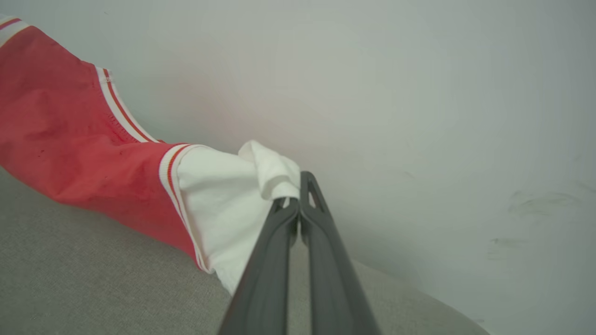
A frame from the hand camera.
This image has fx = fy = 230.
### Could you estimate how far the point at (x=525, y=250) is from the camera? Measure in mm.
approx. 373mm

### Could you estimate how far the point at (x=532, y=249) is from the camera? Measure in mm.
approx. 367mm

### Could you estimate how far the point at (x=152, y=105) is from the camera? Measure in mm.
approx. 502mm

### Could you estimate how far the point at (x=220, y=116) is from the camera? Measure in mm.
approx. 450mm

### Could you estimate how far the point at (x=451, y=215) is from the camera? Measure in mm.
approx. 389mm

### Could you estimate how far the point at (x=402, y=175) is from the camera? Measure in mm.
approx. 383mm

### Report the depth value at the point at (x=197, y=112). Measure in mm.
approx. 468mm

